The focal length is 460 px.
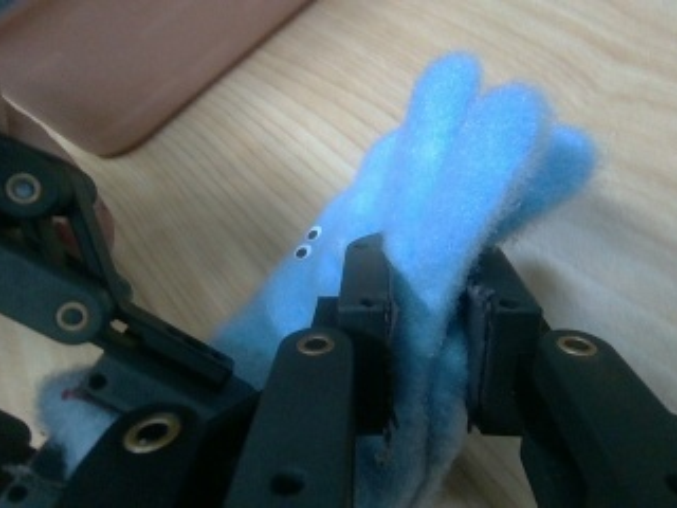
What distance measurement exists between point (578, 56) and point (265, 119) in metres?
0.132

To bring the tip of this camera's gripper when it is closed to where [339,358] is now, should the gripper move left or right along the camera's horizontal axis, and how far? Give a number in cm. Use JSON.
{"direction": "left", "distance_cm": 1.7}

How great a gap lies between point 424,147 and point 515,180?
20 millimetres

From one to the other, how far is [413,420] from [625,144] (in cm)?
11.8

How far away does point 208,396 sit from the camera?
82 millimetres

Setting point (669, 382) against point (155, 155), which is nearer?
point (669, 382)

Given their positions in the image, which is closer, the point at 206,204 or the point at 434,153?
the point at 434,153

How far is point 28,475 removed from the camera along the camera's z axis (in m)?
0.090

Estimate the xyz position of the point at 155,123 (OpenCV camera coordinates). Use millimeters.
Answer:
(-89, -64, 233)

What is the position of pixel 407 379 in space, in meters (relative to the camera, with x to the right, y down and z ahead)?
(0.012, 0.022, 0.080)

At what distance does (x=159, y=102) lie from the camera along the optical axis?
0.227m

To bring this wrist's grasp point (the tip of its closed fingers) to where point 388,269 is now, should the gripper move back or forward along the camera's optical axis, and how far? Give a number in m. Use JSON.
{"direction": "back", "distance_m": 0.026}

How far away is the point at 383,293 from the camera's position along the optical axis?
76mm

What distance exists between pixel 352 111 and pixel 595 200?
0.103 meters

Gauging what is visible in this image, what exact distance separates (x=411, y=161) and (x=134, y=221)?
16.0 cm

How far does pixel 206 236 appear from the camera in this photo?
19.0 cm

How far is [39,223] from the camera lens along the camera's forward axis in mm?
83

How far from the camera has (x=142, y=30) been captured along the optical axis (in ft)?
0.667

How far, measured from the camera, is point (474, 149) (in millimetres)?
77

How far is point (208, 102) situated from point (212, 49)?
25mm

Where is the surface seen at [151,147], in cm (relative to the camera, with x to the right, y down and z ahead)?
(-9.1, -5.3, 23.3)

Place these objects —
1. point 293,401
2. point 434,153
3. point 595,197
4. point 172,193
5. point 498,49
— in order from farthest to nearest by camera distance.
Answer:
point 172,193, point 498,49, point 595,197, point 434,153, point 293,401

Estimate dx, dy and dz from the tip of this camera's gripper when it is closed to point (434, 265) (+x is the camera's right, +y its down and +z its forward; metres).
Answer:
(-0.001, -0.004, -0.032)

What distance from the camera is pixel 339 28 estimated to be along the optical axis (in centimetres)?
22.6

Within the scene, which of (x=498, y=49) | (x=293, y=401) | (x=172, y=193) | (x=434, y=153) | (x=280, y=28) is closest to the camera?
(x=293, y=401)

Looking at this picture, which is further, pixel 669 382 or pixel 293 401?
pixel 669 382

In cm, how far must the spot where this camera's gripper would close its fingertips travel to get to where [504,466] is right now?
5.3
